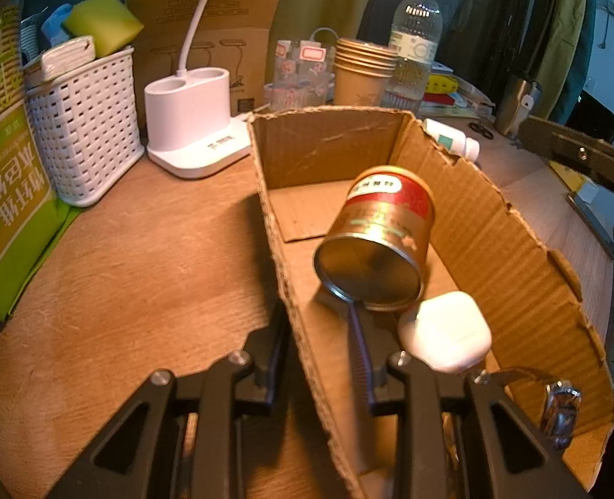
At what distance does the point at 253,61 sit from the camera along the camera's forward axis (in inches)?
9.39

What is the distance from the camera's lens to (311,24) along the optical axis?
301 millimetres

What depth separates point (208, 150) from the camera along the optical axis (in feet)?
0.69

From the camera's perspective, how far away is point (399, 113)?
175 mm

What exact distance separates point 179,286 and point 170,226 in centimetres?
5.1

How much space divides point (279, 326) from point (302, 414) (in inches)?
1.97

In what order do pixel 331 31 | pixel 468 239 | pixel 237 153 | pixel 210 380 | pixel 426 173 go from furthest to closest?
pixel 331 31
pixel 237 153
pixel 426 173
pixel 468 239
pixel 210 380

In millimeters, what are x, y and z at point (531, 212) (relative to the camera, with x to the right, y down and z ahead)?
(295, -47, 249)

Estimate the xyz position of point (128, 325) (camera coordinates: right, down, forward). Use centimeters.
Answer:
(-10.0, 4.3, 11.9)

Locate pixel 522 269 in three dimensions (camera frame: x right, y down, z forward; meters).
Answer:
(0.118, 0.012, 0.108)

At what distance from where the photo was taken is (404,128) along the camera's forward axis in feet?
0.60

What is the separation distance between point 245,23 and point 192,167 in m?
0.17

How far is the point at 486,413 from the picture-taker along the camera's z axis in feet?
0.16

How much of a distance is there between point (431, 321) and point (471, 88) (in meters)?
0.60

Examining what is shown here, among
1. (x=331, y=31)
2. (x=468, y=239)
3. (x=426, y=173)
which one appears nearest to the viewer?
(x=468, y=239)

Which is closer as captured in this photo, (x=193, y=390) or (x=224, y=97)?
(x=193, y=390)

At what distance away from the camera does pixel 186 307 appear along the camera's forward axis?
0.434 feet

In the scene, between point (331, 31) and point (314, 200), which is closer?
point (314, 200)

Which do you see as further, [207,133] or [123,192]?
[207,133]

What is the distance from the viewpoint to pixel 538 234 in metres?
0.22

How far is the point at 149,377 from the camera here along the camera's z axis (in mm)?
65

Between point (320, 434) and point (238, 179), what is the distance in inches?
7.49

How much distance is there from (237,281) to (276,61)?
0.23 m
